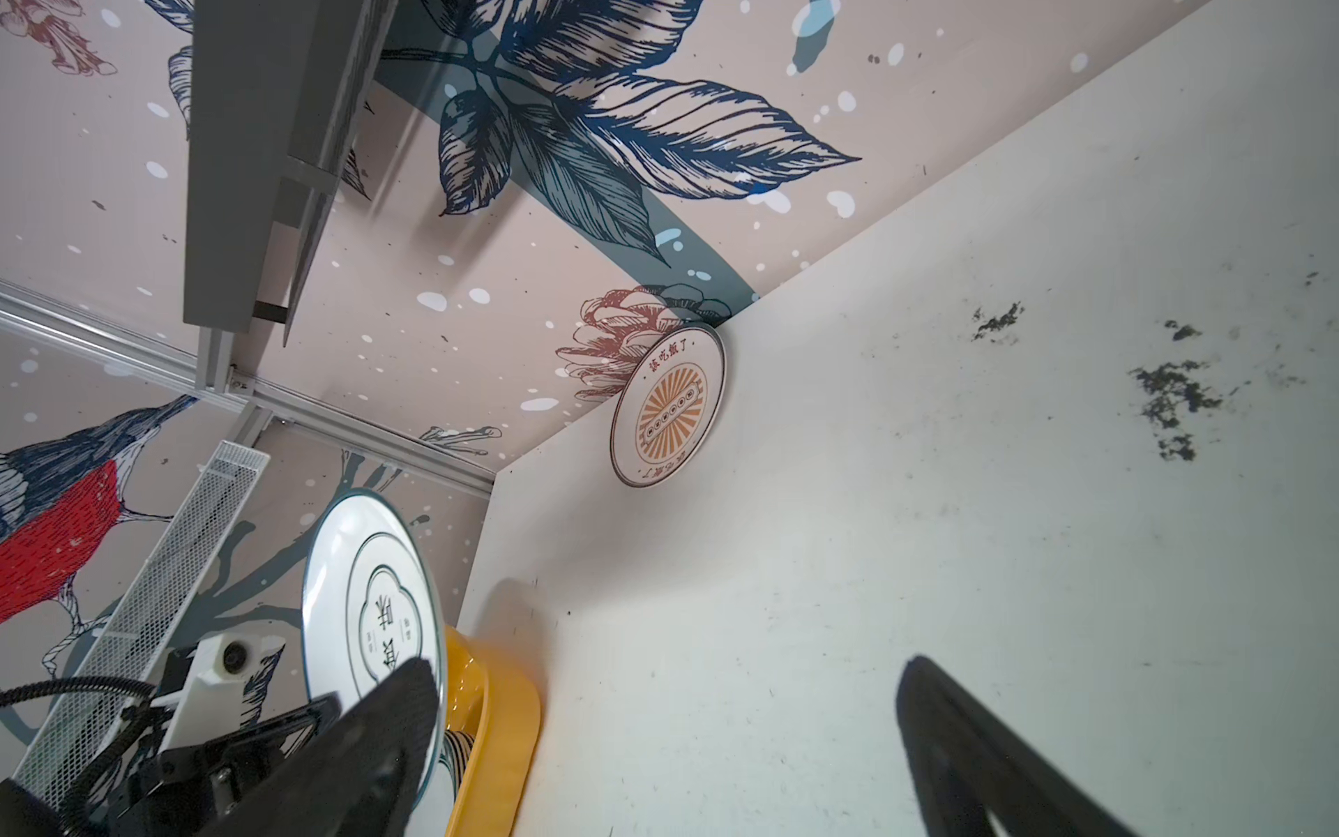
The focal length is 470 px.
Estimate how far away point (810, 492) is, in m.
0.343
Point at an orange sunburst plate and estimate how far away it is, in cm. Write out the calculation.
Pixel: (668, 405)
Endpoints: (631, 486), (706, 325)
Span in pixels = sqrt((706 - 631)^2 + (486 - 325)^2) = 178 px
Real span: about 17.8 cm
Depth = focal length * real span / span in pixels = 470 * 17.8 / 178 = 47.0 cm
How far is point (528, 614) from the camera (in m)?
0.573
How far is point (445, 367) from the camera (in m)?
0.651
